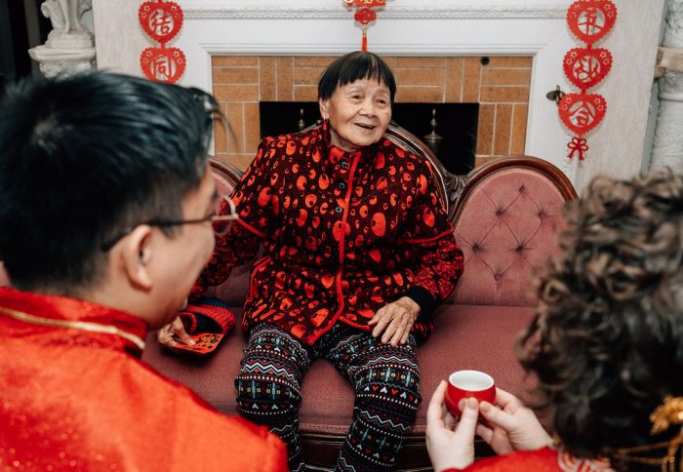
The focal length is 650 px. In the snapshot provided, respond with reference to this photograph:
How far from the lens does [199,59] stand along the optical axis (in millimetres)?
3578

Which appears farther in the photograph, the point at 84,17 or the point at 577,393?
the point at 84,17

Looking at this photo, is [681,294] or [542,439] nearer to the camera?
[681,294]

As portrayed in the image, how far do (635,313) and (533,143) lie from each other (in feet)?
10.2

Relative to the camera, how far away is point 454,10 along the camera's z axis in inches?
136

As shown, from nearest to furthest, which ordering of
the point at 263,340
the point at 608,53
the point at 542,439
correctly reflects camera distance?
the point at 542,439, the point at 263,340, the point at 608,53

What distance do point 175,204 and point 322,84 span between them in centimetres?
119

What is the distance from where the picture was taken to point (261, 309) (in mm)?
1840

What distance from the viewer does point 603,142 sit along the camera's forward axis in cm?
358

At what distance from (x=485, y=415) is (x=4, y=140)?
87cm

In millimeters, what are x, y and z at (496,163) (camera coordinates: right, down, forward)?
(527, -248, 2223)

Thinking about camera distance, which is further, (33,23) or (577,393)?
(33,23)

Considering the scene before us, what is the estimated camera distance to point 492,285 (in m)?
2.18

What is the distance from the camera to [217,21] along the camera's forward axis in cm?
352

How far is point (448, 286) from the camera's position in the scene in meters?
1.87

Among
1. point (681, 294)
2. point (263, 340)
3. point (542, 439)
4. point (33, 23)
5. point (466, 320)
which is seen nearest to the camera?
point (681, 294)

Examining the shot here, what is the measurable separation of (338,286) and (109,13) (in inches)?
96.8

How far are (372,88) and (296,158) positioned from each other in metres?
0.30

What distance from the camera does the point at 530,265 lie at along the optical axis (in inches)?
84.1

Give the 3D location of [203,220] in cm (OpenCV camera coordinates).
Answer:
(-19, -2, 89)

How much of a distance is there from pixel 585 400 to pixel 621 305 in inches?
4.8

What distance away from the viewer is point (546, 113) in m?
3.59

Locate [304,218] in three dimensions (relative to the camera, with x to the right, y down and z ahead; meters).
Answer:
(-0.10, -0.05, 1.81)
